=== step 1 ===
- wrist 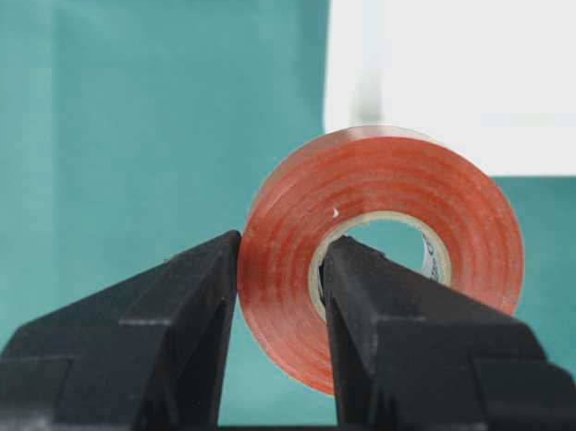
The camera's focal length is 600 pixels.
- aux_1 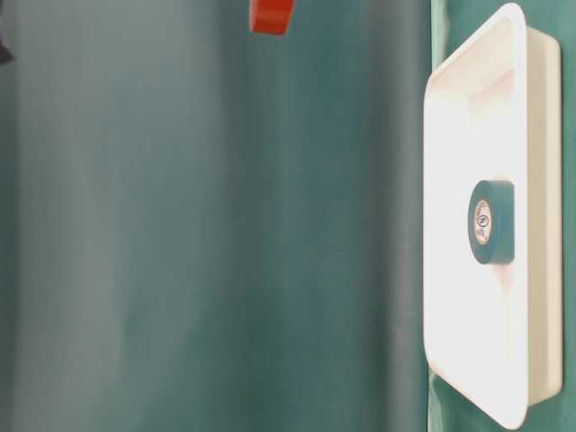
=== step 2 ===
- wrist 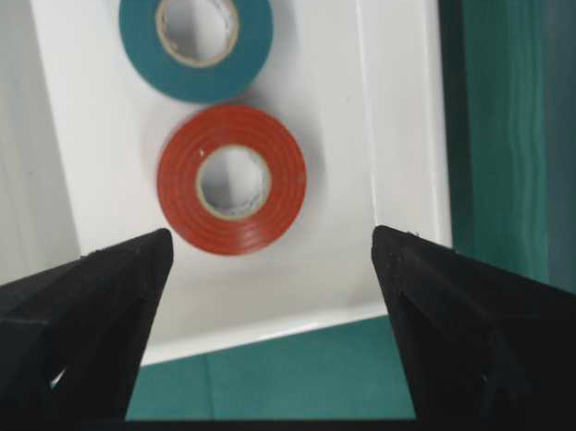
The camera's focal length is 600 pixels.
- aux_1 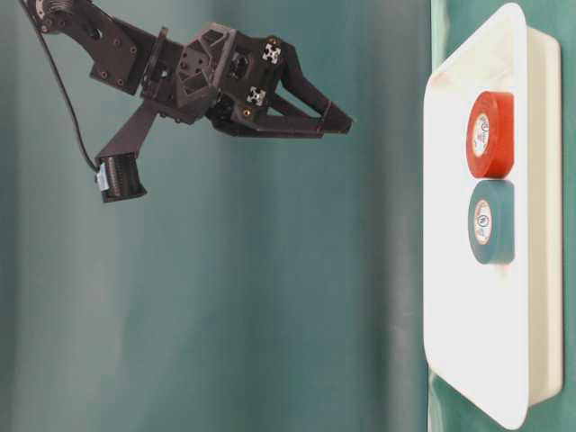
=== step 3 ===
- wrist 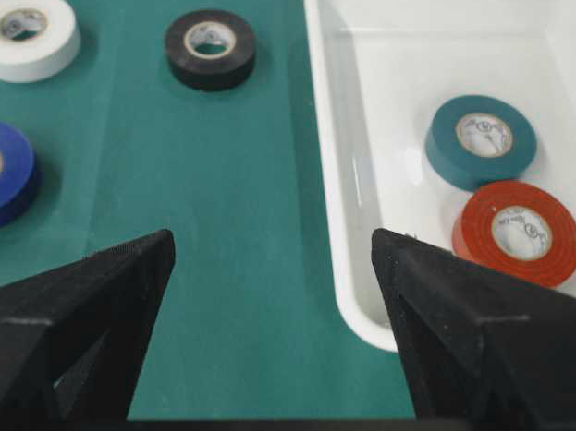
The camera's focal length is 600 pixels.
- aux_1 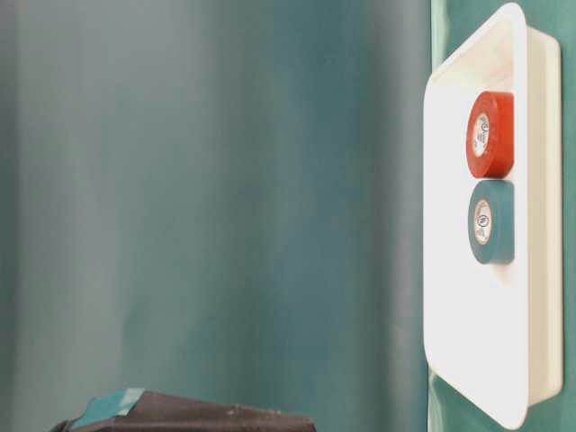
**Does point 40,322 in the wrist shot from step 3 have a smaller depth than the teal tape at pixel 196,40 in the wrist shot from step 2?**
Yes.

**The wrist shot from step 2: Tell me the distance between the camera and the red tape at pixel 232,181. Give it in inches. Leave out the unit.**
12.0

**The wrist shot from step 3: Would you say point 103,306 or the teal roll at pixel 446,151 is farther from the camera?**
teal roll at pixel 446,151

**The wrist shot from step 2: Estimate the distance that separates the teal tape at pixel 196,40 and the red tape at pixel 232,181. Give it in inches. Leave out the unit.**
2.8

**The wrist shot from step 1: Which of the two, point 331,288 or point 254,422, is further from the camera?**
point 254,422

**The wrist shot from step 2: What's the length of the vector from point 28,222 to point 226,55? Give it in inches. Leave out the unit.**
4.9

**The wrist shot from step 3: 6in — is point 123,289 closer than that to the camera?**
Yes.

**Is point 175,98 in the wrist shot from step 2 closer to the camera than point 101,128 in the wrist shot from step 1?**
Yes.

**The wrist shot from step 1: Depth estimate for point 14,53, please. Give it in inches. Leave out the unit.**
12.5

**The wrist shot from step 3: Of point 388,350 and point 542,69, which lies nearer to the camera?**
point 388,350

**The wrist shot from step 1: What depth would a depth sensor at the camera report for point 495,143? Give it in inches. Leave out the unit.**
14.7

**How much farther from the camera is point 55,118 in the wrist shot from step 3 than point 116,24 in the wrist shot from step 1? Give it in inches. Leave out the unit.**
3.4

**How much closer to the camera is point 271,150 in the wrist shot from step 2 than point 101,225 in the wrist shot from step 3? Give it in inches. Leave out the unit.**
2.8

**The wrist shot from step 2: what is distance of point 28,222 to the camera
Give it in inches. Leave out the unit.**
11.3

